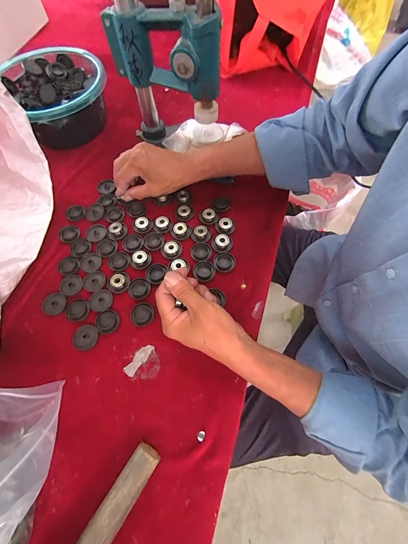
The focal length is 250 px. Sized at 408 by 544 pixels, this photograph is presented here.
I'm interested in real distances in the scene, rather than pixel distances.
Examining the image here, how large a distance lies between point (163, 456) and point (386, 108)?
463mm

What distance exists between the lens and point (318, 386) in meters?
0.287

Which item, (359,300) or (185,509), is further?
(359,300)

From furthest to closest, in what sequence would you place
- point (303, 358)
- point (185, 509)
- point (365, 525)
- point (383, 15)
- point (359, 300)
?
point (383, 15) → point (365, 525) → point (303, 358) → point (359, 300) → point (185, 509)

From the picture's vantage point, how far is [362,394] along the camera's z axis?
0.280 m

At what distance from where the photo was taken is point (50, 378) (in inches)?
12.39

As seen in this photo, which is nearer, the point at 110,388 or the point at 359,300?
the point at 110,388

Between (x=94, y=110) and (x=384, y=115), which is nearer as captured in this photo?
(x=384, y=115)

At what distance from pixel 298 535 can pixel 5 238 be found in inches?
43.33

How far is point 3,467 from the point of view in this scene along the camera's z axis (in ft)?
0.801

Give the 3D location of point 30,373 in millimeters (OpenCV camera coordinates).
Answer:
(-219, 129, 315)

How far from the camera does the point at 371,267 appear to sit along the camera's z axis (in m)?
0.328

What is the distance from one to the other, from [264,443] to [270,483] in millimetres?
630

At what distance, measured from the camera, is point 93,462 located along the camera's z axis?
278 mm

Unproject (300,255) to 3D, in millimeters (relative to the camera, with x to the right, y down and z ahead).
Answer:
(231, -39, 597)

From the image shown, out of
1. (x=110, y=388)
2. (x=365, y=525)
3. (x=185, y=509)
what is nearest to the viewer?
(x=185, y=509)

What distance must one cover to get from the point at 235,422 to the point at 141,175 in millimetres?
367

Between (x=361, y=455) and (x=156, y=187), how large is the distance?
426 mm

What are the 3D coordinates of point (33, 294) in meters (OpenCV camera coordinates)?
(-0.250, 0.033, 0.365)

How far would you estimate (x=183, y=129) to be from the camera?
0.481 metres

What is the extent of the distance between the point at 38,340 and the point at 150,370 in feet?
0.519

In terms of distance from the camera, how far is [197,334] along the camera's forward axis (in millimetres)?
279

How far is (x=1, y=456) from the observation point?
252 mm
